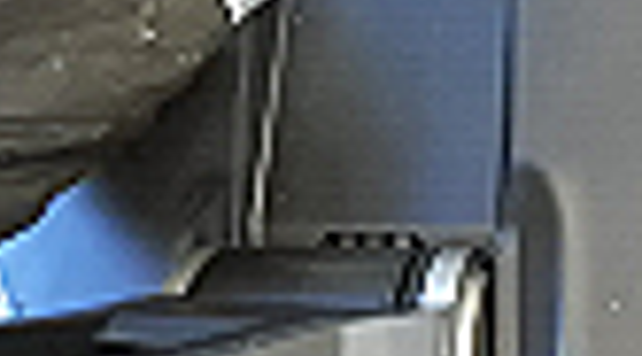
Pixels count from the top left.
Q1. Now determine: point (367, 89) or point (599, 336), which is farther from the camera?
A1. point (367, 89)

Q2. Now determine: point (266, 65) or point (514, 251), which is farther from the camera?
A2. point (266, 65)

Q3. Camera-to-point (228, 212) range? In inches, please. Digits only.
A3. 20

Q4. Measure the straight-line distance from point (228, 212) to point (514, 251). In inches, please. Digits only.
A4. 9

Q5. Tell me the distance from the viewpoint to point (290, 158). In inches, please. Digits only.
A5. 20

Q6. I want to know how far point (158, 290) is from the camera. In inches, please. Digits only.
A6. 20

